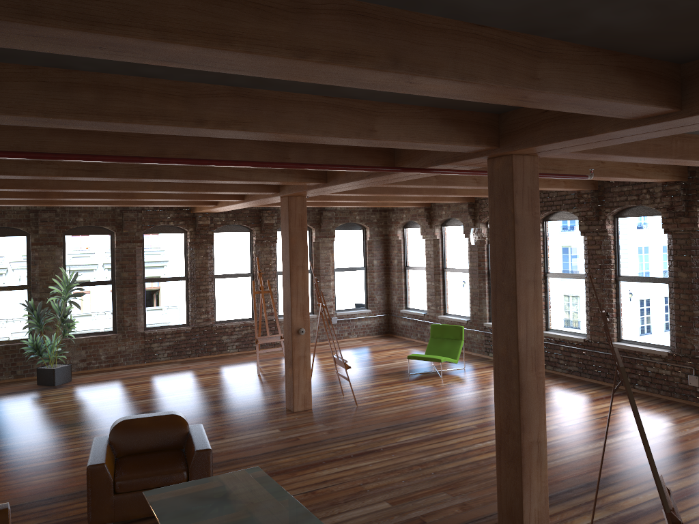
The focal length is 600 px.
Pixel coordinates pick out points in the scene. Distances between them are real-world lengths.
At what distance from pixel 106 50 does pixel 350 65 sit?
0.89 meters

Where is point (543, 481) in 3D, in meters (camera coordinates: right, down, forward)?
(1.56, 1.99, 4.87)

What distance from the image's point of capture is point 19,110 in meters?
3.10

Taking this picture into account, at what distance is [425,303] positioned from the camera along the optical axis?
14094 mm

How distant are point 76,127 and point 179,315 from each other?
9.81 meters

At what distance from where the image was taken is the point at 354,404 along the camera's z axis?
8.94 m

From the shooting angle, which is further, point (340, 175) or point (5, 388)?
point (5, 388)

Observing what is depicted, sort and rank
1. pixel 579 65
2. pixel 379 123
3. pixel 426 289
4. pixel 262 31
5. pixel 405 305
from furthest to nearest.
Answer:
1. pixel 405 305
2. pixel 426 289
3. pixel 379 123
4. pixel 579 65
5. pixel 262 31

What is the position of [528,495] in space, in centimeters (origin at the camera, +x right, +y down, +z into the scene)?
(142, 207, 479)

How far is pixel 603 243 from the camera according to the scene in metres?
9.67

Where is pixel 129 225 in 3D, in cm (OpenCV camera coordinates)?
(-437, -17, 1199)

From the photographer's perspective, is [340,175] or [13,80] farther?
[340,175]

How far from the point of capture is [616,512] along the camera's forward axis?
527 cm

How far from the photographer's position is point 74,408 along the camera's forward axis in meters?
9.14

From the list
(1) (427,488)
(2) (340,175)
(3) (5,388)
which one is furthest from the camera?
(3) (5,388)

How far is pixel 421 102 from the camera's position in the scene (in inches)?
166

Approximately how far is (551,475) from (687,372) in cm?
365

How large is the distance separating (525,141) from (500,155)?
1.19 feet

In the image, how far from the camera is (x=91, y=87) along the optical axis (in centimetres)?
327

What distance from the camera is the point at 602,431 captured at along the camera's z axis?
7.41 metres

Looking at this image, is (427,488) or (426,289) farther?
(426,289)

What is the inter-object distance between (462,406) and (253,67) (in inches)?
288

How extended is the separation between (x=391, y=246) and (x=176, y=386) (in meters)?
6.55
